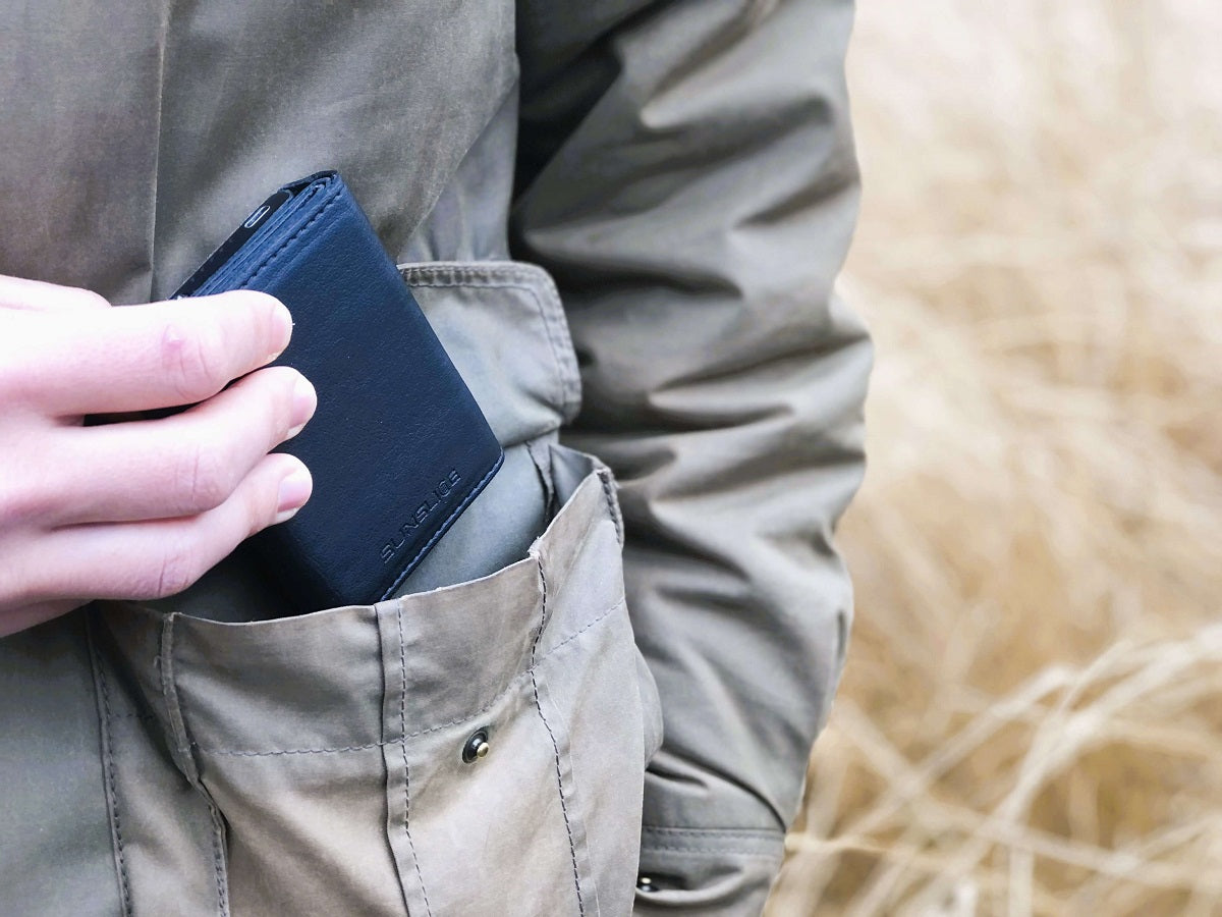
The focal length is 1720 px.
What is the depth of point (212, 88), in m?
0.366
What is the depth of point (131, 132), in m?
0.352
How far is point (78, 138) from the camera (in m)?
0.348
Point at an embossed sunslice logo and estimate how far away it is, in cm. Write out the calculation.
Location: (421, 514)
Edges: (383, 561), (457, 470)
Size in pixels = sqrt((457 - 383)**2 + (561 - 470)**2) = 117 px
Physical size ~ 2.7 cm
Distance = focal length * physical size / size in pixels = 1720 * 2.7 / 117 = 39.7 cm
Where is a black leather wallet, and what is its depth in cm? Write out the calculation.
Location: (366, 398)
Edges: (303, 178), (398, 586)
Size in pixels = sqrt((398 - 303)**2 + (586 - 178)**2) = 419 px
Physical size ~ 9.1 cm
Distance = focal length * physical size / size in pixels = 1720 * 9.1 / 419 = 37.4 cm
